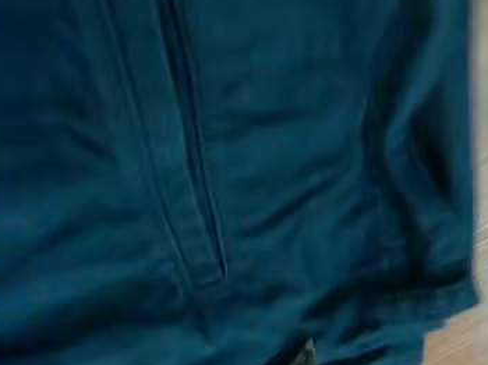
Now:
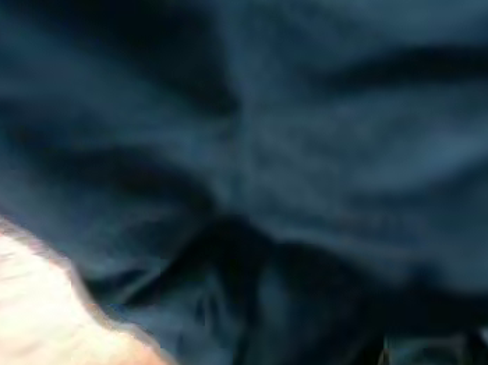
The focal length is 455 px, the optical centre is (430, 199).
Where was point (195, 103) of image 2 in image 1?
out of view
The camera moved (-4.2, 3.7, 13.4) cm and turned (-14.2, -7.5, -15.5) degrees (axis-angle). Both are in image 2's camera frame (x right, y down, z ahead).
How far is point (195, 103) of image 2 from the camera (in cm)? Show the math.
Same point in image 1: out of view, so can't triangulate
Depth ≈ 11.3 cm
